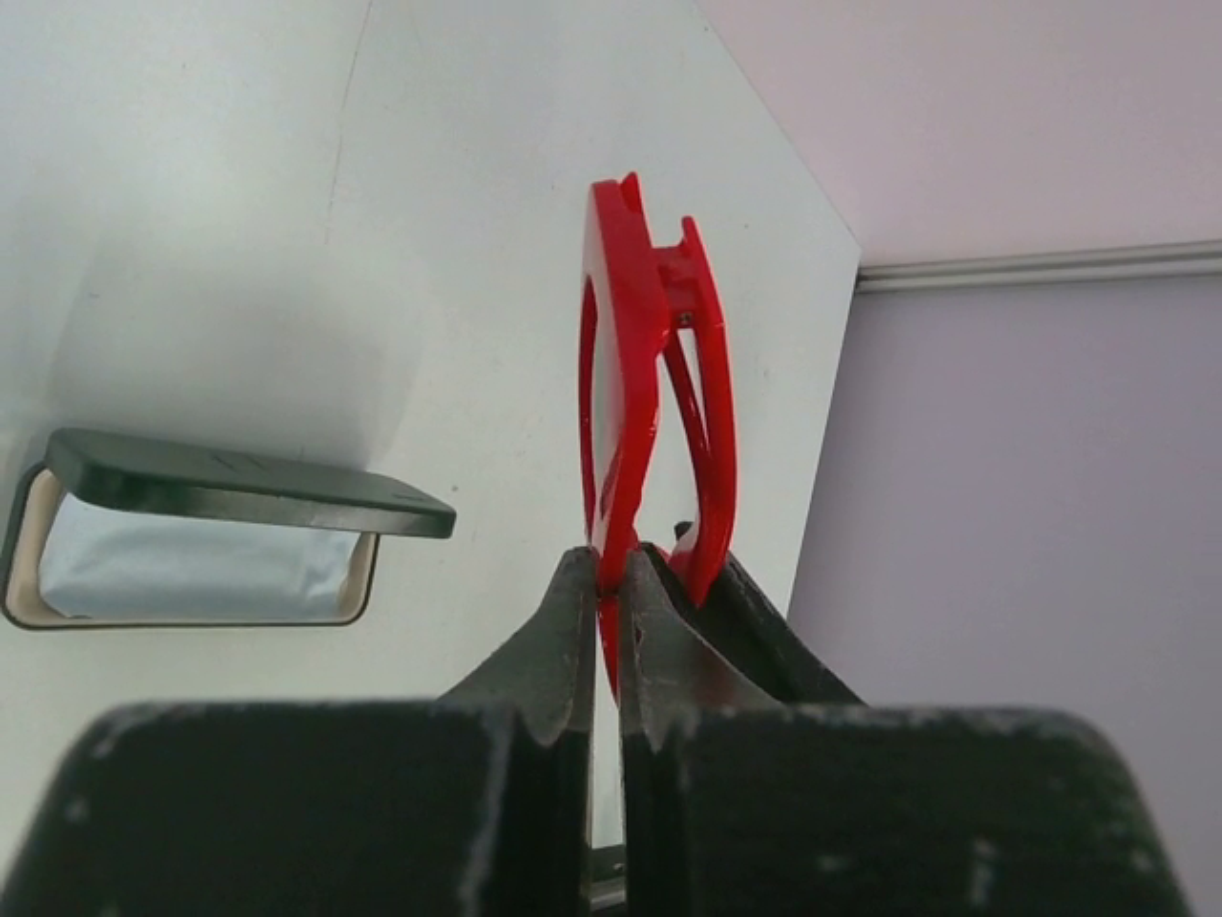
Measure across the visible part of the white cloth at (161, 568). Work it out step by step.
True span ≈ 13.7 cm
Edges: (43, 553), (339, 592)
Span in the image = √((339 − 43)² + (592 − 553)²) = 299 px
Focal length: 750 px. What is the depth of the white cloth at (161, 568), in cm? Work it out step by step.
Distance from the camera = focal length × true span / span in the image = 750 × 13.7 / 299 = 34.4 cm
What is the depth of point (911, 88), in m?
0.655
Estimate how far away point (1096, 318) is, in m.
0.830
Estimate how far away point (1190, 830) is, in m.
0.664
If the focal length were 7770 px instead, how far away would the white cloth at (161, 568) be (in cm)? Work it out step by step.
Distance from the camera = focal length × true span / span in the image = 7770 × 13.7 / 299 = 356.0 cm
